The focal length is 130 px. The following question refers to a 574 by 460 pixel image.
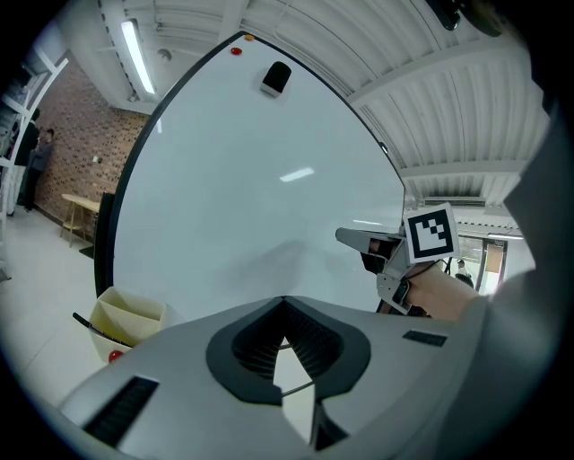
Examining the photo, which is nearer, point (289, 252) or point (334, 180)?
point (289, 252)

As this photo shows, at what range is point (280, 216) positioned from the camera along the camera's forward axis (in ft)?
0.98

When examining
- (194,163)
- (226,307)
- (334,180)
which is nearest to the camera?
(194,163)

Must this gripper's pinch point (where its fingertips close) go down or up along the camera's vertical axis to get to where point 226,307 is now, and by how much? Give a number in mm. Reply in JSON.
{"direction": "down", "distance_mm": 119}

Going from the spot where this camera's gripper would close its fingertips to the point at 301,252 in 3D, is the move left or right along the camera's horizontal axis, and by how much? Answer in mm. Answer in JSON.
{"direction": "right", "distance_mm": 32}

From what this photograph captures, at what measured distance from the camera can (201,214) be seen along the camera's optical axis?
220 mm

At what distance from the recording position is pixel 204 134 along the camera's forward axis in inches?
7.94

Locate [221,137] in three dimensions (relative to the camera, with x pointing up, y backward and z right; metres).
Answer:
(0.177, -0.217, -0.125)

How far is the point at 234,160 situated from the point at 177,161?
106 millimetres

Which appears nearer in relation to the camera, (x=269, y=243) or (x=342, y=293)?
(x=269, y=243)

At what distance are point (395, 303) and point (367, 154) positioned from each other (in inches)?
21.64

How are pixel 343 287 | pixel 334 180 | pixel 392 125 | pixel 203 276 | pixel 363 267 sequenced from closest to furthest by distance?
pixel 203 276 → pixel 334 180 → pixel 343 287 → pixel 363 267 → pixel 392 125

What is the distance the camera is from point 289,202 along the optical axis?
12.10 inches

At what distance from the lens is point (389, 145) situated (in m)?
1.74

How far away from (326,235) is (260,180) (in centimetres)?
23.5

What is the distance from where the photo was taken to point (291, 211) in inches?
12.35

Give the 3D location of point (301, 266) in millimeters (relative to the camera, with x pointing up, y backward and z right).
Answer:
(-99, -347, 41)

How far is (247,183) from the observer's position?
0.26 m

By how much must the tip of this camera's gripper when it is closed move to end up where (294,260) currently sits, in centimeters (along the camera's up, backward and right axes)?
(-2.5, -22.3, 1.4)

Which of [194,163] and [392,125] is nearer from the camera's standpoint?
[194,163]

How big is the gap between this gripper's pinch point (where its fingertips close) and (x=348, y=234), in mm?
158

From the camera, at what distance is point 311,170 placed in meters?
0.33

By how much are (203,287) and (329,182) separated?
404mm

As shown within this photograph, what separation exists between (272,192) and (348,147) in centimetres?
33.8

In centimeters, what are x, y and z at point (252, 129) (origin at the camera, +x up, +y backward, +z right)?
(20.9, -24.5, -7.1)

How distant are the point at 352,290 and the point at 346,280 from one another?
0.08m

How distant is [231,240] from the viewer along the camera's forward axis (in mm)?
253
